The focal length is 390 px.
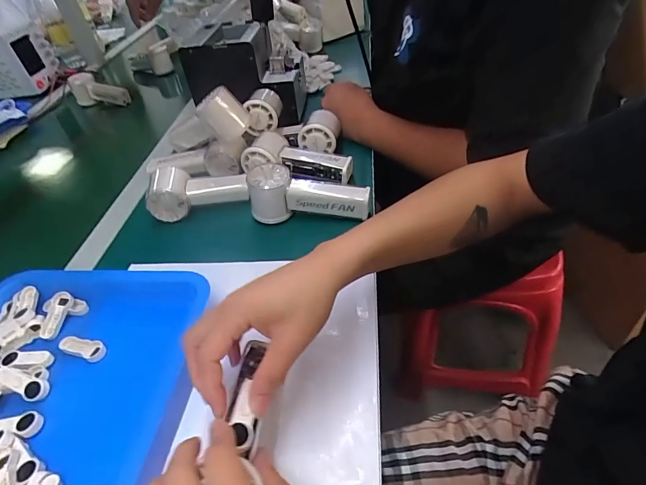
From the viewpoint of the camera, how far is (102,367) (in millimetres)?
384

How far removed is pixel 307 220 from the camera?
0.49 m

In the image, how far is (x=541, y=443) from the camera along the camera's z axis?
387 millimetres

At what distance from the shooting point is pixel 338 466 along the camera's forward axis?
0.941ft

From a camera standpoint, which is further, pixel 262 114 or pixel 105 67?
pixel 105 67

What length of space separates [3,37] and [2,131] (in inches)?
11.93

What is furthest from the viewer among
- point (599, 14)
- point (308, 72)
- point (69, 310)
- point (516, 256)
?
point (308, 72)

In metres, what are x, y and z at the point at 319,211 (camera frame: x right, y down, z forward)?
(-0.006, -0.039, 0.481)

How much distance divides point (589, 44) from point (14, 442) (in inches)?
24.76

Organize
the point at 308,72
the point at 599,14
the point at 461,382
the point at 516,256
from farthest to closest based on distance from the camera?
the point at 461,382
the point at 308,72
the point at 516,256
the point at 599,14

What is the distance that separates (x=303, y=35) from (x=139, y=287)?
2.571 ft

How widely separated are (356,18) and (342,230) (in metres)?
0.95

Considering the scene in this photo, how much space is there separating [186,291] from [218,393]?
0.16 m

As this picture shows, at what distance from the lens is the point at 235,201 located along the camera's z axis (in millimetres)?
523

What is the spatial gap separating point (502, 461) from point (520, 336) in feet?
2.64

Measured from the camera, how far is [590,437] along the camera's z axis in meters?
0.37

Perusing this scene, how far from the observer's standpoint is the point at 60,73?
3.505ft

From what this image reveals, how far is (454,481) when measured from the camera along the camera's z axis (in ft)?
1.24

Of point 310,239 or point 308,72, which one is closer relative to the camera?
point 310,239

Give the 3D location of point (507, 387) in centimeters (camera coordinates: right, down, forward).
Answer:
(43.9, 34.6, 94.7)

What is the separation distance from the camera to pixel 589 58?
396 mm

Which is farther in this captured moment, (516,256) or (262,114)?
(516,256)

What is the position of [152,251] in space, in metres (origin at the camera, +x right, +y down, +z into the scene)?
(-0.217, 0.010, 0.485)
